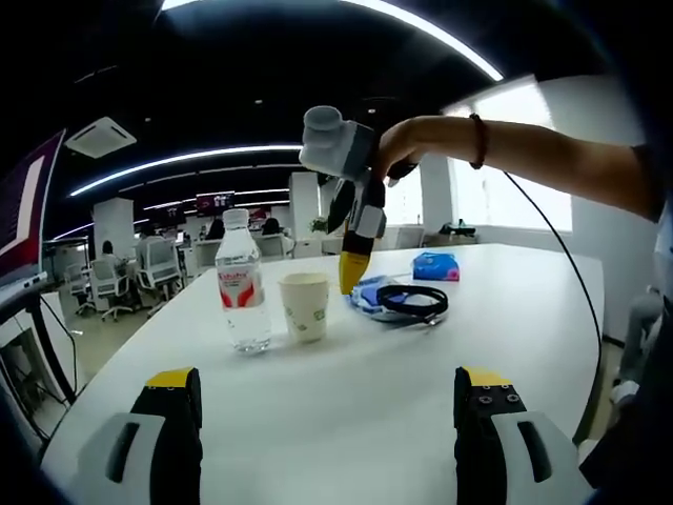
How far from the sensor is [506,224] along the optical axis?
77.96 inches

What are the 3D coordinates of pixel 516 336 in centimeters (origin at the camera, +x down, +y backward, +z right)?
(9.8, -22.4, 25.5)

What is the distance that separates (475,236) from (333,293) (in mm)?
2605

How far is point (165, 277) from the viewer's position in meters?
2.219

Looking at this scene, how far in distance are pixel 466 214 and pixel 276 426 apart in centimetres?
316.0

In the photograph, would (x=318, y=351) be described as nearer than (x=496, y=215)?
Yes

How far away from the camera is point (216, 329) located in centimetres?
32.1

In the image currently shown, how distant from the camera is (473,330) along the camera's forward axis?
0.268 metres

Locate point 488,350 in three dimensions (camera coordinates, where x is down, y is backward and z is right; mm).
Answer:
(103, -211, 187)

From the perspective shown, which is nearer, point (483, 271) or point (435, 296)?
point (435, 296)

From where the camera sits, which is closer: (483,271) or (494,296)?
(494,296)

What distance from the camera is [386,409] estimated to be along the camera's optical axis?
0.156 m

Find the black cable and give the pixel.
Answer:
(412, 302)

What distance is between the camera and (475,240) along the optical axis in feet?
7.751

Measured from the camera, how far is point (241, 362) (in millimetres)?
233

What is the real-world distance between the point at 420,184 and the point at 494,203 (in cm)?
152.5

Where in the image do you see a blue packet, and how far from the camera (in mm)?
[370, 291], 449 mm

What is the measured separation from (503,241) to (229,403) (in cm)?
273.4

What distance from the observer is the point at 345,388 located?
7.46 inches
